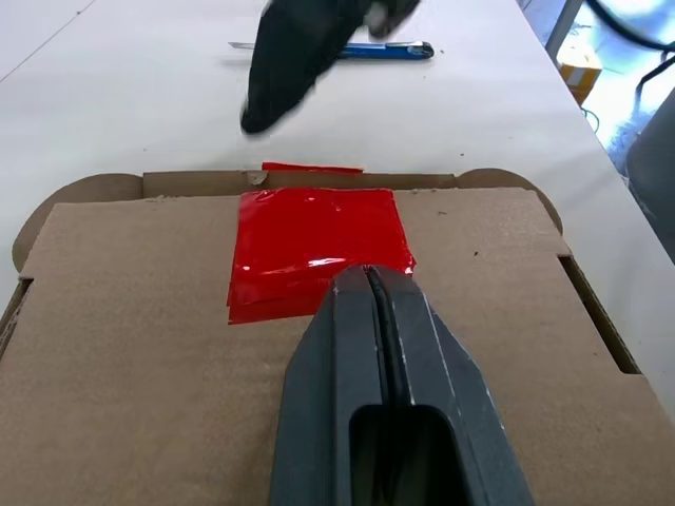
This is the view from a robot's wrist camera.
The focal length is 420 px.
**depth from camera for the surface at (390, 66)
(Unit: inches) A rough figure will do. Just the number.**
13

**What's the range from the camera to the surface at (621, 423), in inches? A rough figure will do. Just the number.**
4

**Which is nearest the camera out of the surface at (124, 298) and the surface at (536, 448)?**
surface at (536, 448)

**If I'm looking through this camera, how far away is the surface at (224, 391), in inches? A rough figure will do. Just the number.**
4

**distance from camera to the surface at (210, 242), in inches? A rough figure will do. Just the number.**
5

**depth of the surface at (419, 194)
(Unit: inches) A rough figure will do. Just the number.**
5

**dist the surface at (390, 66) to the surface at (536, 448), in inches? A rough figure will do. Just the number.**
12

